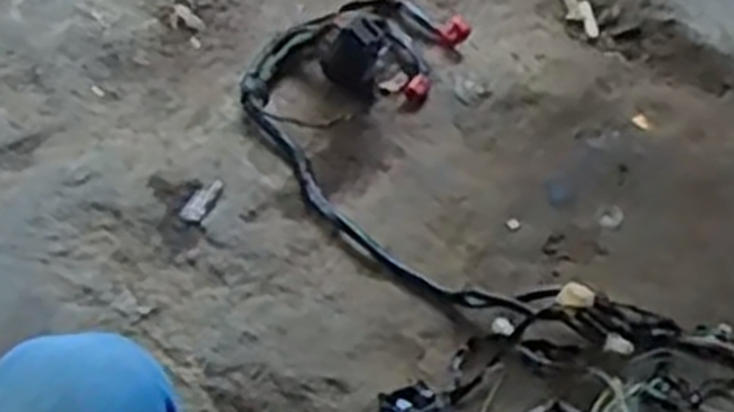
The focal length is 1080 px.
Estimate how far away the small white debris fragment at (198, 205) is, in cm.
106.6
